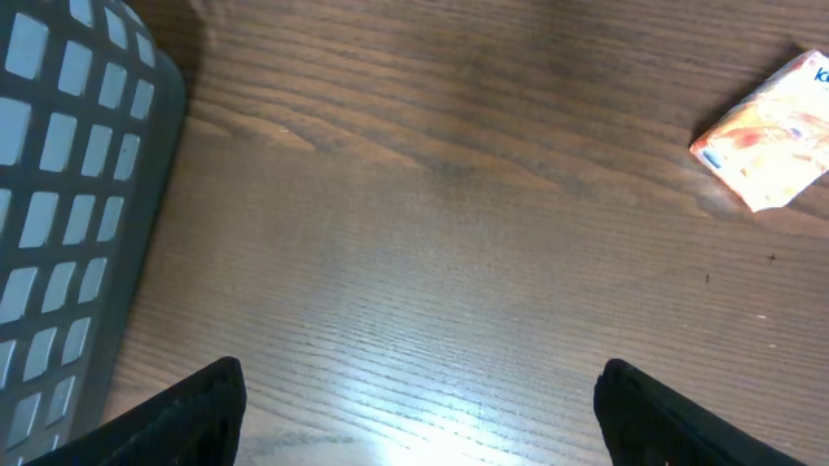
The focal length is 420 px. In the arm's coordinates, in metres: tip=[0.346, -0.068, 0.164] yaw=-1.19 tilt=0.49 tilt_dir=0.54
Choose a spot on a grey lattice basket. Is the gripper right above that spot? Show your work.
Grey lattice basket: pixel (91, 83)
Where the gripper would land: (438, 294)
Gap right in the picture: about -0.164 m
Gap up in the picture: about 0.107 m
Picture right, in the arm's axes = (cos(yaw), sin(yaw)) = (cos(-1.19), sin(-1.19)) = (0.372, -0.928)
Picture up, in the arm's axes = (-sin(yaw), cos(yaw)) = (0.928, 0.372)
Move = gap right * picture right + gap up * picture up = -0.164 * (0.372, -0.928) + 0.107 * (0.928, 0.372) = (0.038, 0.192) m
Target = tip + move = (0.346, -0.068) + (0.038, 0.192) = (0.384, 0.124) m
Length of the move = sqrt(0.038^2 + 0.192^2) = 0.196 m
Lined up (within 0.02 m)? 0.196 >= 0.02, so no
